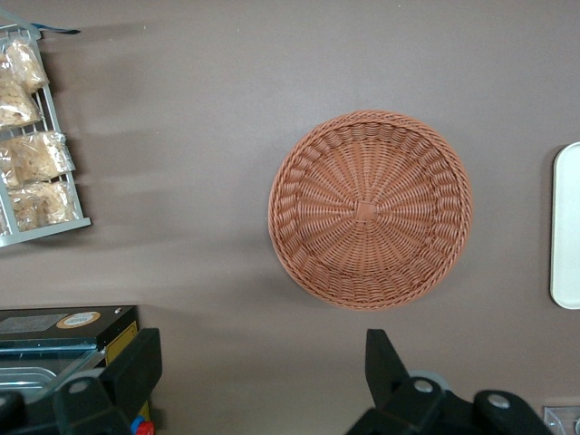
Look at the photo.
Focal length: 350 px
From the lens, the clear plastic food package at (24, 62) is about 52 cm away.
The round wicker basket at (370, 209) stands 6 cm high.
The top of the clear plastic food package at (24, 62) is 5 cm above the table.
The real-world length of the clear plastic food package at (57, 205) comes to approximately 6 cm.
